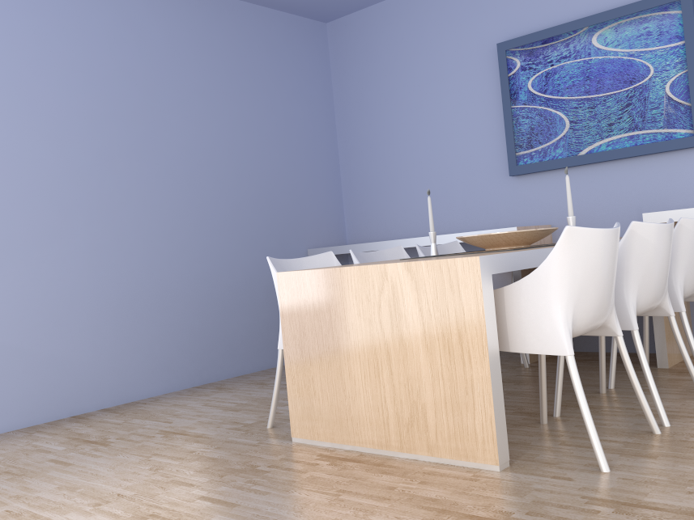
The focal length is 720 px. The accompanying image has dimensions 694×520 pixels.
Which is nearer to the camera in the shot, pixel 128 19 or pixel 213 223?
pixel 128 19

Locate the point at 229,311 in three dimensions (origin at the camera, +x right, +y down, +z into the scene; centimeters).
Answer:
(-81, 36, 499)

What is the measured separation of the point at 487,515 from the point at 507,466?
434 millimetres

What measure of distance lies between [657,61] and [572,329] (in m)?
2.45

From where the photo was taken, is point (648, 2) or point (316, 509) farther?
point (648, 2)

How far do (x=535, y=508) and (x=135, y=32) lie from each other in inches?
151

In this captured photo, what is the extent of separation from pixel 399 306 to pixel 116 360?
2.38m

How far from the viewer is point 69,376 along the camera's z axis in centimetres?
413

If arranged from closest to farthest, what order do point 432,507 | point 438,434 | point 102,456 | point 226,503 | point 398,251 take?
point 432,507 → point 226,503 → point 438,434 → point 102,456 → point 398,251

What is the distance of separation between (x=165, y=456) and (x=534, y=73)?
10.7 ft

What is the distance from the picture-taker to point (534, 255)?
8.71 feet

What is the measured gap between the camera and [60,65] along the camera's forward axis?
4.20m

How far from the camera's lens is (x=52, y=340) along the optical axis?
4072 mm

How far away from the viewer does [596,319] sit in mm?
2485

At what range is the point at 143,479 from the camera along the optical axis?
2710 millimetres

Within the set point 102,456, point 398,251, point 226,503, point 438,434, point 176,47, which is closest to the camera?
point 226,503

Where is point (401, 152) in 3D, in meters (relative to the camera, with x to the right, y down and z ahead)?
(0.42, -0.83, 5.48)

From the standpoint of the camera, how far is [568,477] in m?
2.25

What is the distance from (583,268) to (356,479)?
1.05 m

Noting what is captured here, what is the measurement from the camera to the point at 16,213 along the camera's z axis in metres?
3.97

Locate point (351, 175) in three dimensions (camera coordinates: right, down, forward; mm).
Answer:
(40, -693, 5838)

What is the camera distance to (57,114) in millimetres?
4172

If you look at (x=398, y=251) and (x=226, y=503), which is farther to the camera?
(x=398, y=251)
